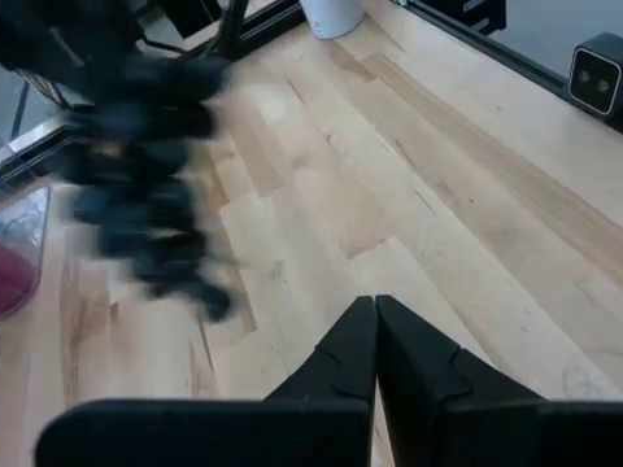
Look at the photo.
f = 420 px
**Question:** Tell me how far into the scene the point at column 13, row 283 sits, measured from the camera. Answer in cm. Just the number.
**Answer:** 45.4

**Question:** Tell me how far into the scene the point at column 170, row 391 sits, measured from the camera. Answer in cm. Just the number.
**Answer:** 32.7

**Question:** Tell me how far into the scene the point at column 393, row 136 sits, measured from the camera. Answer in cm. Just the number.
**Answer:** 40.1

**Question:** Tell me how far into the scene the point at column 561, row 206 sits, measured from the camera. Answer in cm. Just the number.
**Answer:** 29.0

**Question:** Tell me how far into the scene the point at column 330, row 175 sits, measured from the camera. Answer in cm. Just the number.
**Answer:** 40.2

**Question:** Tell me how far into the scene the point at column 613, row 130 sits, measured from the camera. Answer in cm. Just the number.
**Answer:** 31.0

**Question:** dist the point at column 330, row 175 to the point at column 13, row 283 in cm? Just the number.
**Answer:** 34.9

